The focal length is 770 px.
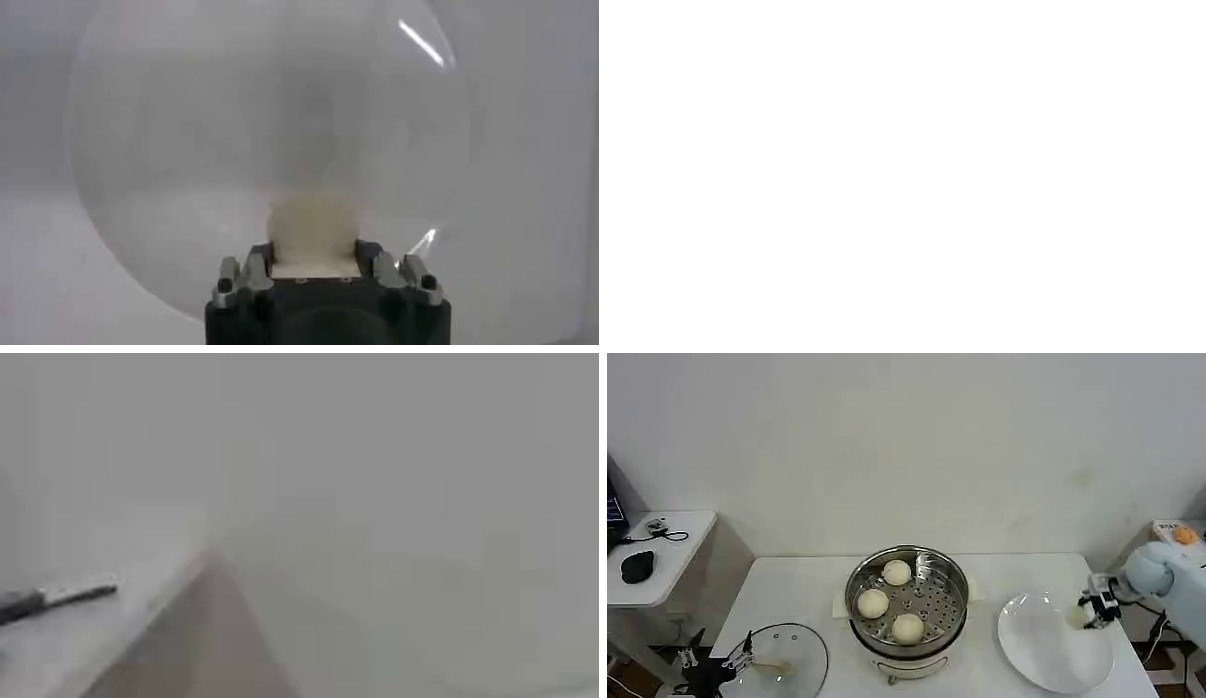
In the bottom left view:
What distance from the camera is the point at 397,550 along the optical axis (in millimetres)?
644

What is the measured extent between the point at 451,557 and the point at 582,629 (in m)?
0.127

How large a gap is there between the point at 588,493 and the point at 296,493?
238 millimetres

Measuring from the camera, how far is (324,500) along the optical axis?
25.39 inches

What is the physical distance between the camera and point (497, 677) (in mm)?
653

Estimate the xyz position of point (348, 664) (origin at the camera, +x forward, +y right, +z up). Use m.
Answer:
(0.678, 0.045, -0.124)

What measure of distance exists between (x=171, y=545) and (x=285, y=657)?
0.141 meters

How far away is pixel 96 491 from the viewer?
2.232 ft

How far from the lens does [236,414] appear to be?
641 millimetres

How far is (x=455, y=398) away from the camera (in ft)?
1.984

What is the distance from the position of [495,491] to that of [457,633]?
0.419 feet

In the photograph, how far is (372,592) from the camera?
657 mm

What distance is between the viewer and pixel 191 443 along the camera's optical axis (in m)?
0.654

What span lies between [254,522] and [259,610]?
3.16 inches

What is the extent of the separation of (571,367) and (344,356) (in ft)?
0.582

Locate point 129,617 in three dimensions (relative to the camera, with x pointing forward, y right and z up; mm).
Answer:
(505, -108, -60)

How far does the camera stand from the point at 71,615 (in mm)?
555

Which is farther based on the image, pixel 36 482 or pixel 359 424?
pixel 36 482

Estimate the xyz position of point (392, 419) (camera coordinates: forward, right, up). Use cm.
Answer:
(61.8, 7.6, 8.4)
